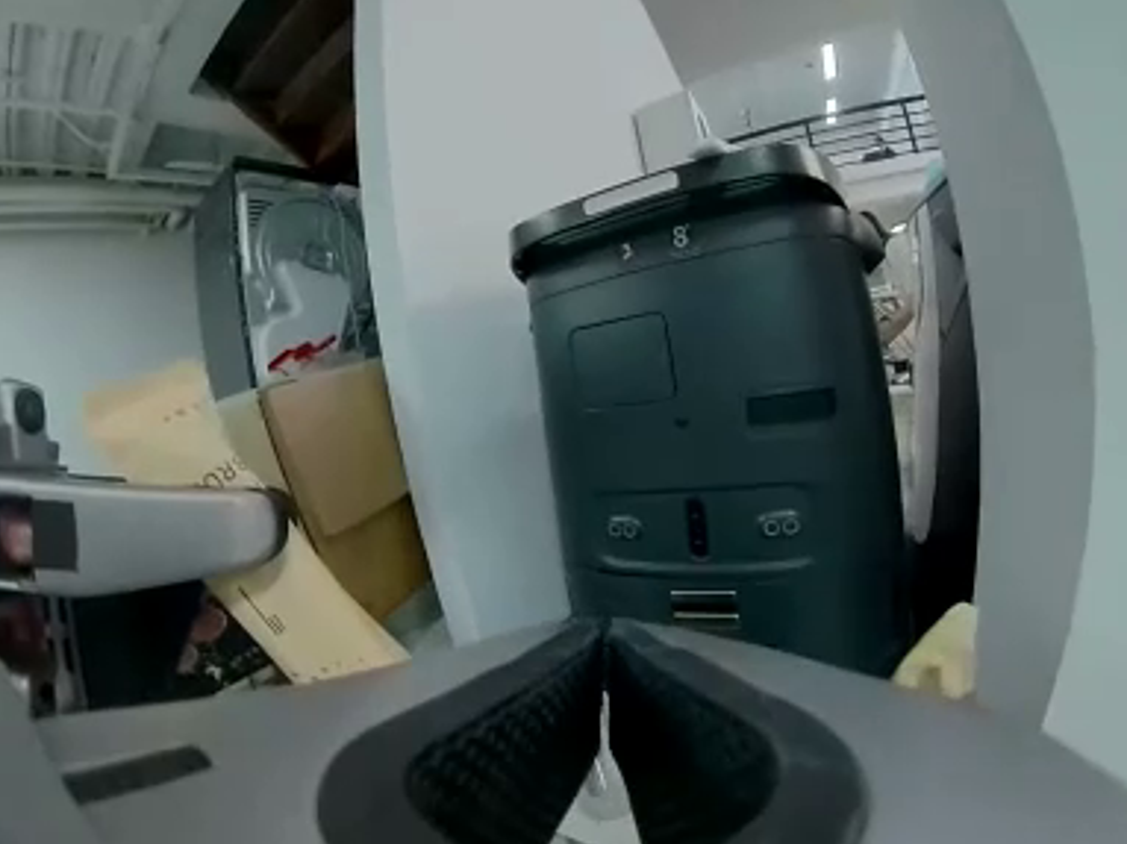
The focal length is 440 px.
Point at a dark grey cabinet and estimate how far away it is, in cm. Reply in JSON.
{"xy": [701, 424], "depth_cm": 58.9}
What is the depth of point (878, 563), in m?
0.545
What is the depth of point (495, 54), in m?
0.952
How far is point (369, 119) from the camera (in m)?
0.684
